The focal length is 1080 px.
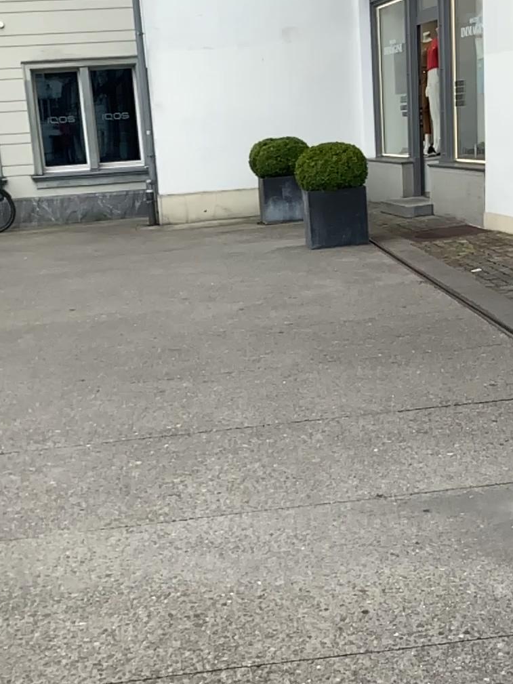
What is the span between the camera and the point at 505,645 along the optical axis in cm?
278

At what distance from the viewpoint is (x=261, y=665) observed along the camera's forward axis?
2.81 meters

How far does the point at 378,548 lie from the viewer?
3496 mm

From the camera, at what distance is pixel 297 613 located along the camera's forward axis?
122 inches

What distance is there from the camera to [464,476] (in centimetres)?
404

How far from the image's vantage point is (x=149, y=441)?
4.91 meters

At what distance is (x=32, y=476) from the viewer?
4545 mm
